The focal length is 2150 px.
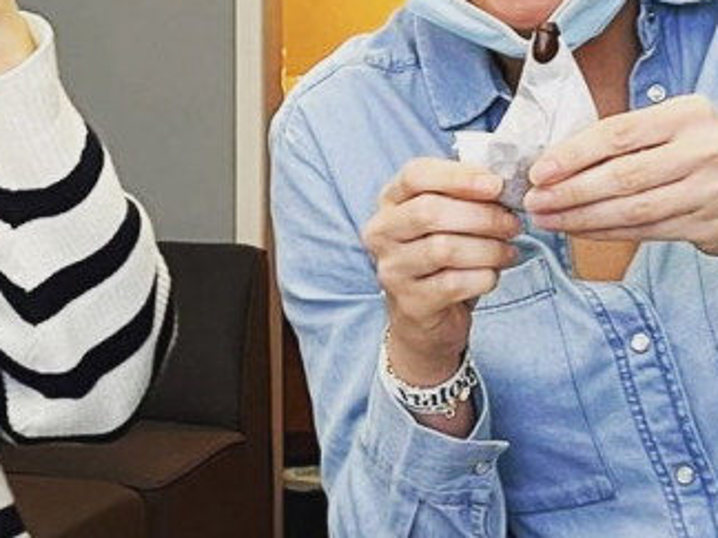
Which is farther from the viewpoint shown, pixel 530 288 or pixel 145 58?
pixel 145 58

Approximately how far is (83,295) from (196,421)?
348 centimetres

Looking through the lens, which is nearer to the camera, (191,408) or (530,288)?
(530,288)

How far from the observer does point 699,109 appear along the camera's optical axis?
1.29 metres

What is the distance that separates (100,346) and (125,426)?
0.25ft

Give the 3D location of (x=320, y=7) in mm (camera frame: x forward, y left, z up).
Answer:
(6386, 115, 778)

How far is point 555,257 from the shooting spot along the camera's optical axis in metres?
1.51

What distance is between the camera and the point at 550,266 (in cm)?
151

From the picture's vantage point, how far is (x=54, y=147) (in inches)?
55.9

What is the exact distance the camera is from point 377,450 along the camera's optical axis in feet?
4.78

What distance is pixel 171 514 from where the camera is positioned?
433cm

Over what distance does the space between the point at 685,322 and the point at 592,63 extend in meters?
0.21

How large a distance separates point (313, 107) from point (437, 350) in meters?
0.27

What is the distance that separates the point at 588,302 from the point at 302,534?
3.94 m

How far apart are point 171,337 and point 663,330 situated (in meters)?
0.35

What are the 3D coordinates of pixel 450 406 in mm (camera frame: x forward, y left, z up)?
(1414, -60, -90)

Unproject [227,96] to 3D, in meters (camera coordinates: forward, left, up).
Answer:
(5.11, 0.31, 0.41)

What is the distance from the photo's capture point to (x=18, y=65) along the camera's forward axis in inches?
55.4

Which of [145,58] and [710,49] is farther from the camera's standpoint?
[145,58]

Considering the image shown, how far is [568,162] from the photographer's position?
50.6 inches

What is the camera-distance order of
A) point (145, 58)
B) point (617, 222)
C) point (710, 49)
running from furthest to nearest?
1. point (145, 58)
2. point (710, 49)
3. point (617, 222)

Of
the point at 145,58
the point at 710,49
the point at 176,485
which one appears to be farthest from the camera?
the point at 145,58

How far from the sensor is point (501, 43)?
150 cm
